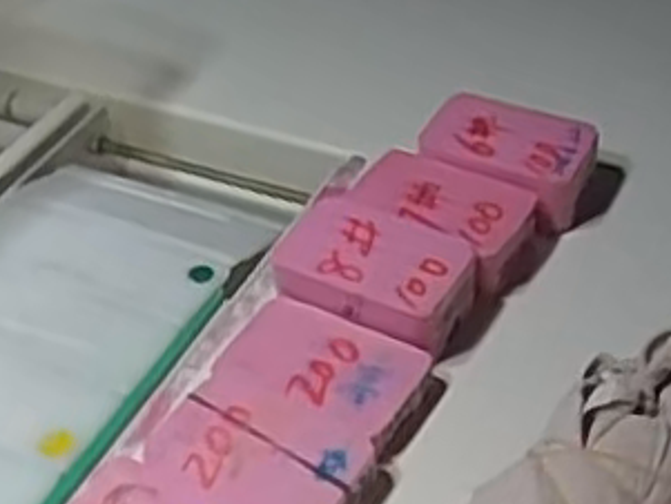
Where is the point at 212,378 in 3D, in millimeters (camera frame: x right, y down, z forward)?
(-43, 44, 439)

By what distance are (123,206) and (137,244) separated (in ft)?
0.102

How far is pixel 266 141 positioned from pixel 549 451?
10.34 inches

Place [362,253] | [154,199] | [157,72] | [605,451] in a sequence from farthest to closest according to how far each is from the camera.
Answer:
[157,72]
[154,199]
[362,253]
[605,451]

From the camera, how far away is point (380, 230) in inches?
18.74

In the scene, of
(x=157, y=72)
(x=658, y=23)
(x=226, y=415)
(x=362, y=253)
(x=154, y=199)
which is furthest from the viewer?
(x=658, y=23)

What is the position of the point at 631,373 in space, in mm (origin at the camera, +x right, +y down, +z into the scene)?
(96, 39, 393)

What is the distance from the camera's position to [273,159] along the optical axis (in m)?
0.573

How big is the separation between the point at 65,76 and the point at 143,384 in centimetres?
22.9

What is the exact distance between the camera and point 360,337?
17.80 inches

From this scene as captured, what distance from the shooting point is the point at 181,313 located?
18.89 inches

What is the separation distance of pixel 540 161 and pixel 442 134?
0.148ft

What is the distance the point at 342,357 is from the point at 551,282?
0.103m

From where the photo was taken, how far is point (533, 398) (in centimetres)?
46.6

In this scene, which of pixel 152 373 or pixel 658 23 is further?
pixel 658 23

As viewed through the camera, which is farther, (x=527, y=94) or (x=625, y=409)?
(x=527, y=94)

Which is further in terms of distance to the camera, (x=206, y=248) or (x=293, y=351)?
(x=206, y=248)

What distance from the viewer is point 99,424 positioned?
0.439 m

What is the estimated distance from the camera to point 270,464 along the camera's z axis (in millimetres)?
406

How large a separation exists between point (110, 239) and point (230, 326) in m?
0.064

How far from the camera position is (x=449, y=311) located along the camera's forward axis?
1.480ft

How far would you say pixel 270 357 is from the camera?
446 millimetres

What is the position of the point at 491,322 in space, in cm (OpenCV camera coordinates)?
(6.1, 2.7, 47.8)
